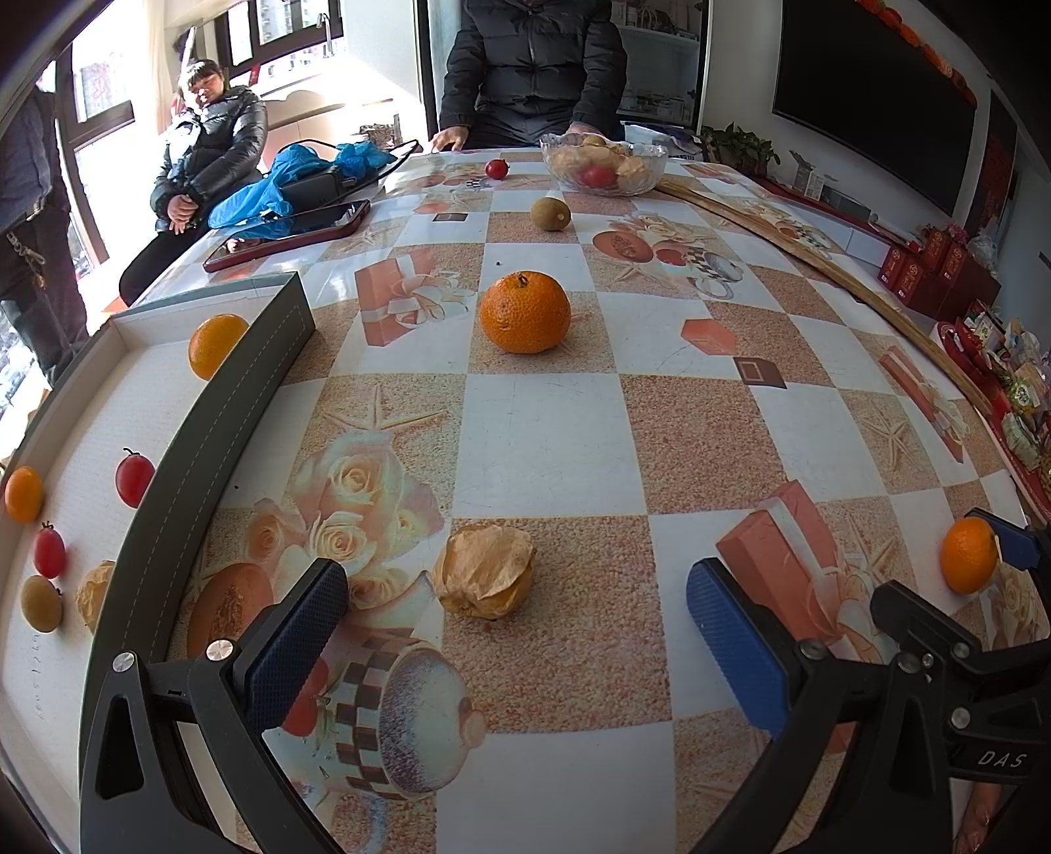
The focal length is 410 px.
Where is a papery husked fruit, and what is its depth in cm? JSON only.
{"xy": [485, 570], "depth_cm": 9.5}
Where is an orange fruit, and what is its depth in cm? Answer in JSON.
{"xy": [217, 345], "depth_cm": 14.7}
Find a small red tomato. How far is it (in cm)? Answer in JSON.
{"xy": [498, 169], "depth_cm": 33.6}
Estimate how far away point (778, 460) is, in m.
0.137
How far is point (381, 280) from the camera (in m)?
0.216
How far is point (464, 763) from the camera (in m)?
0.081
